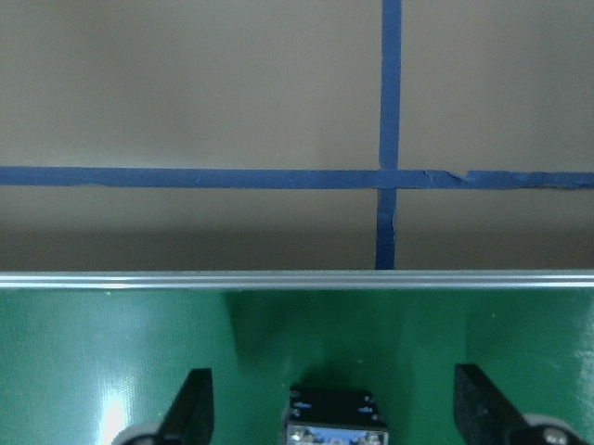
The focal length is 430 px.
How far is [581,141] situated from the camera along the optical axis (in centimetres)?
22.7

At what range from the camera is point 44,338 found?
168 millimetres

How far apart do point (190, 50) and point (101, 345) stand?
15.0 cm

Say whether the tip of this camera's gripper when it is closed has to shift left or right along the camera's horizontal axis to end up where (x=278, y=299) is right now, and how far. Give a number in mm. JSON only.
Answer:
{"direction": "left", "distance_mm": 19}

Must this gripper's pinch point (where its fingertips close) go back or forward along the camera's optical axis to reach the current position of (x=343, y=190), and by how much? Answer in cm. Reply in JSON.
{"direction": "forward", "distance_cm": 7.0}

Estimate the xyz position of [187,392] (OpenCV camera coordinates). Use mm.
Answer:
(-33, 51, 129)

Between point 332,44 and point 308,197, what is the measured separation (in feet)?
0.262

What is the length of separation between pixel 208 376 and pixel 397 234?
0.427 ft

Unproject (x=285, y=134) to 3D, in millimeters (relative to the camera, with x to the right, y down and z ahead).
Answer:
(-7, -46, 228)

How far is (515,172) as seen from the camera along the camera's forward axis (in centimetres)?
22.9

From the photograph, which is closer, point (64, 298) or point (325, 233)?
point (64, 298)

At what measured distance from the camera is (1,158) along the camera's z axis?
0.230 metres

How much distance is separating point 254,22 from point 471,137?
0.421 ft

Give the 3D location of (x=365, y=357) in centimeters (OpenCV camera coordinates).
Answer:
(2.6, 5.2, 16.7)

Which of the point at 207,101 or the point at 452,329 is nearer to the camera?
the point at 452,329

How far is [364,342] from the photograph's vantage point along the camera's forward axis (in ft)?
0.546

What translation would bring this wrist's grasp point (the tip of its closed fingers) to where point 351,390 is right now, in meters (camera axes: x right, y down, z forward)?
(0.009, 0.008, 0.008)

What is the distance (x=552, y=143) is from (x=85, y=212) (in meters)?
0.251

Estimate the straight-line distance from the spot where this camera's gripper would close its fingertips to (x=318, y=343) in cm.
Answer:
1.3

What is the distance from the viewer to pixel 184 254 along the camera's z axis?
233 mm

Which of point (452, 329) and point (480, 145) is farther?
point (480, 145)

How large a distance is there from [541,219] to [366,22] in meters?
0.139

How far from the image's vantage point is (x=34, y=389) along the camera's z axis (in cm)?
17.0

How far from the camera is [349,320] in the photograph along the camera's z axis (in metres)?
0.166

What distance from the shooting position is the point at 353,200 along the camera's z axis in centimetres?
23.0
